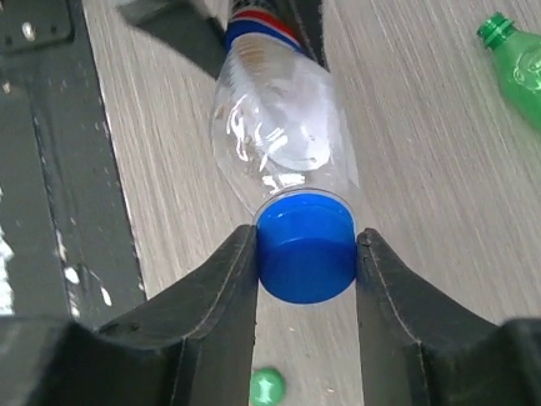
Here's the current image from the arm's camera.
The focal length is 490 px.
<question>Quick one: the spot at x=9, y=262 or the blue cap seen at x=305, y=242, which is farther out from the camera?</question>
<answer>the spot at x=9, y=262</answer>
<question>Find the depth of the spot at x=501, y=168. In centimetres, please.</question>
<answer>41.2 cm</answer>
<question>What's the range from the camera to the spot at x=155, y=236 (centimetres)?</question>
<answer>42.3 cm</answer>
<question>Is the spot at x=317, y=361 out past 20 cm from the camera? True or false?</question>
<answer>true</answer>
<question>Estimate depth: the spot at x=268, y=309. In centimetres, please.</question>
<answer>40.9 cm</answer>
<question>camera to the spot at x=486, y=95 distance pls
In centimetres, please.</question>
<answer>42.1 cm</answer>
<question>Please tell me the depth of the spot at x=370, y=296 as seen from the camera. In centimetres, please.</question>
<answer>10.5 cm</answer>
